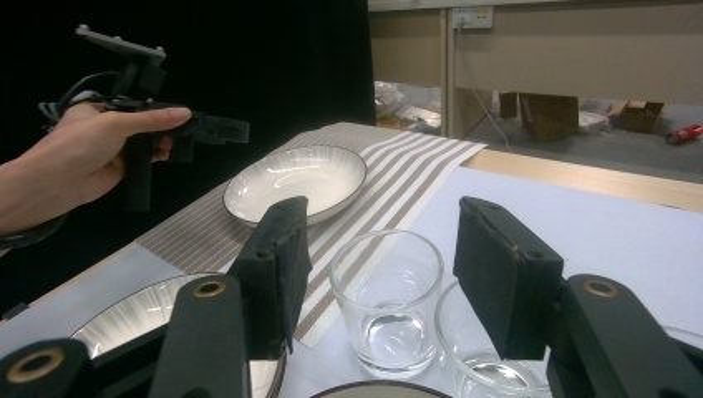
depth from camera for the white dark-rimmed plate seen at column 299, row 181
[cm] Number only. 51.3
how far away is the spot at column 317, row 115 from the camera in this shot
[cm] Number only. 157.7
What is the Euclidean distance between the white dark-rimmed plate seen at column 299, row 181 and the spot at column 438, row 221, in cm? Number only. 21.3
